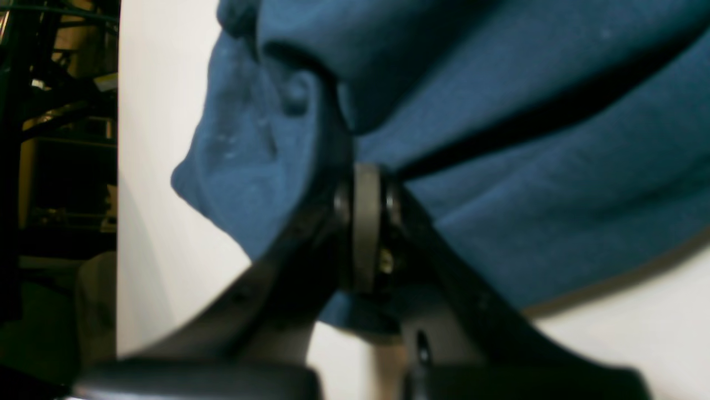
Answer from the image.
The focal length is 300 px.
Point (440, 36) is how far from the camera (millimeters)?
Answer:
The camera is 108 mm from point (440, 36).
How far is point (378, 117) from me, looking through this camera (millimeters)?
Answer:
About 128 mm from the camera.
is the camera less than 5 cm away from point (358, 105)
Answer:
no
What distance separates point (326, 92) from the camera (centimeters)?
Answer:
The camera is 12.8 cm from point (326, 92).
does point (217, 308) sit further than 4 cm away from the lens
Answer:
yes
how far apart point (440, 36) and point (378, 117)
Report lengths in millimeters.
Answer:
My estimate is 38 mm.
